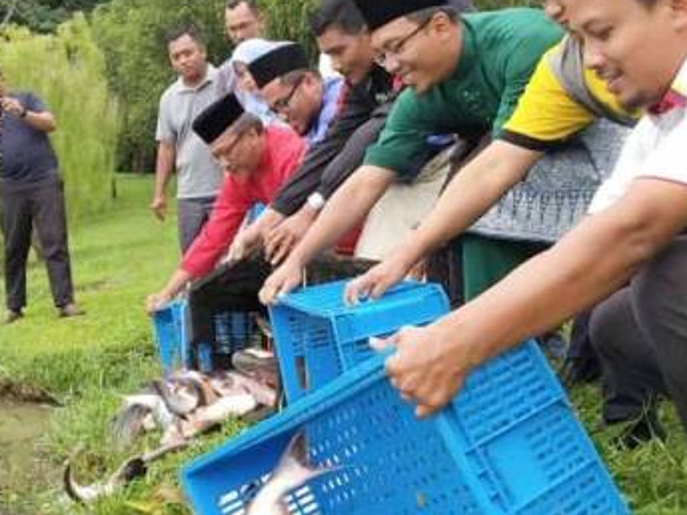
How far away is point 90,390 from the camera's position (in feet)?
24.5

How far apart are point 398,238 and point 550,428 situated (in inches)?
85.4

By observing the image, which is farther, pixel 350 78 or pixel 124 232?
pixel 124 232

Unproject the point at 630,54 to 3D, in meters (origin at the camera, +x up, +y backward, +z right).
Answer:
(0.38, -2.69, 0.54)

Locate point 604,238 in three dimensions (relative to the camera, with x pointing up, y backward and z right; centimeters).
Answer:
(3, -253, 46)

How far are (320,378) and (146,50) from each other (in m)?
25.3

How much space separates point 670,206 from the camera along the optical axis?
8.23ft

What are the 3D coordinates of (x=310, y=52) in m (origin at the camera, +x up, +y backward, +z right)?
(3.44, -23.64, -0.56)

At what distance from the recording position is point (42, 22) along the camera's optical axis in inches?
1565

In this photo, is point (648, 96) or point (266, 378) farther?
point (266, 378)

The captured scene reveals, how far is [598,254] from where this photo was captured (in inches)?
100.0

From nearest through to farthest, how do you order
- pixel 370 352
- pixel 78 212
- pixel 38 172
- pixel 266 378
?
pixel 370 352, pixel 266 378, pixel 38 172, pixel 78 212

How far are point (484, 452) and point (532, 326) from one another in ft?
0.80

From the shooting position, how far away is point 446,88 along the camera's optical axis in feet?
13.9

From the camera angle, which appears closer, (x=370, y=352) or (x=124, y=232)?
(x=370, y=352)

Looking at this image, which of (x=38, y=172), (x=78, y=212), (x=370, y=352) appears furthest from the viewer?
(x=78, y=212)

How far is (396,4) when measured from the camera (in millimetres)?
4006

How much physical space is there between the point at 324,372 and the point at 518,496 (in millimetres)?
1229

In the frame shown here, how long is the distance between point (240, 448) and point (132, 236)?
15181 millimetres

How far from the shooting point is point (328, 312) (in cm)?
333

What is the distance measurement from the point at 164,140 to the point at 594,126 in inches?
223

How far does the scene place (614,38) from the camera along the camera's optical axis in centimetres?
269

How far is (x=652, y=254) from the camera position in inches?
101
